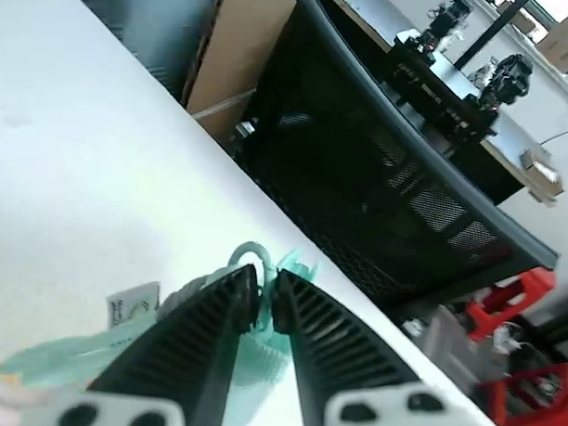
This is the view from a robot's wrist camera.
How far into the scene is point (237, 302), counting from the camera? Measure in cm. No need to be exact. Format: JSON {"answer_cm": 12}
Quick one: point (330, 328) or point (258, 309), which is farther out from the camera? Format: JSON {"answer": "point (258, 309)"}
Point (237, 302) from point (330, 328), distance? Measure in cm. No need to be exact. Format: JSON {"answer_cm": 3}
